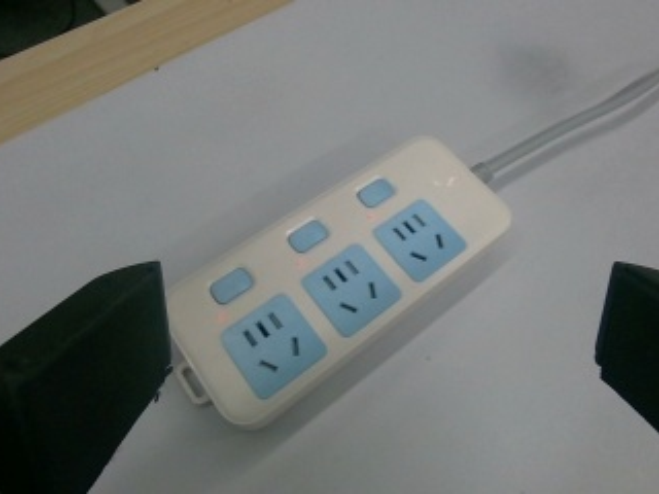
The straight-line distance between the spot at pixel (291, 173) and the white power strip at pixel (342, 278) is 3.5 inches.
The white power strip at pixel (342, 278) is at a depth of 8.0 inches.
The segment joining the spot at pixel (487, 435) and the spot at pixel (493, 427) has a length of 0.2 inches.
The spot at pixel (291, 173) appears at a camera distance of 10.4 inches.
